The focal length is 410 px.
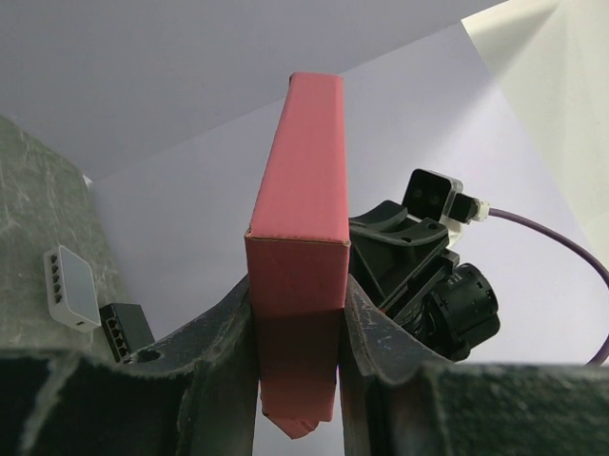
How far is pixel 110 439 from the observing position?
4.2cm

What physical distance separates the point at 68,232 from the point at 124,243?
187 millimetres

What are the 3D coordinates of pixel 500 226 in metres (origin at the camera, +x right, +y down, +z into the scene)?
(0.405, -0.003, 0.831)

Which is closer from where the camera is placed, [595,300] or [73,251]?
[73,251]

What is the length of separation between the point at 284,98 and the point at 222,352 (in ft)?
2.881

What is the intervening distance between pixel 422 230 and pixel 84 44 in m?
0.537

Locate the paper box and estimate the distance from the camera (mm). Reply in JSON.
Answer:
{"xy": [299, 190], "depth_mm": 115}

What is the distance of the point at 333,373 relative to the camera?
0.127 meters

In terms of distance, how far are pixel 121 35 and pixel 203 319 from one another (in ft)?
2.021

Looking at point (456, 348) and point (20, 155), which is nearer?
point (456, 348)

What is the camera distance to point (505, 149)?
86.8cm

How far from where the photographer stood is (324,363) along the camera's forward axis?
0.125 metres

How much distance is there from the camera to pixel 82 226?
69.6 cm

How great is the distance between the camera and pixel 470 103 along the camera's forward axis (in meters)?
0.889

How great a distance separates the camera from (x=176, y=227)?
828mm

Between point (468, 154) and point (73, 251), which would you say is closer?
point (73, 251)

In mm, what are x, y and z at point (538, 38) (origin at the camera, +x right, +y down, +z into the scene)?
(572, -464, 977)

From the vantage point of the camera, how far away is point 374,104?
0.889 meters
